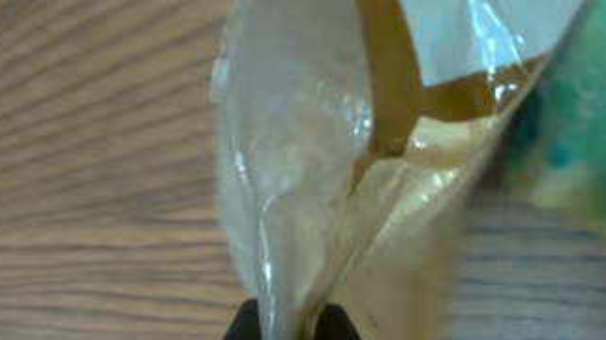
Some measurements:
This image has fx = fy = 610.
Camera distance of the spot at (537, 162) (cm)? 15.0 cm
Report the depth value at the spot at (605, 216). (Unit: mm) 143 mm
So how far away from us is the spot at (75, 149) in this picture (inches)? 9.7 in
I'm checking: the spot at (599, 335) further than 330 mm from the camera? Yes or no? no
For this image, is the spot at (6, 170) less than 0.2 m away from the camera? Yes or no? no
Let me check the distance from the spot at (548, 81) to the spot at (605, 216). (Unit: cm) 3.4 cm
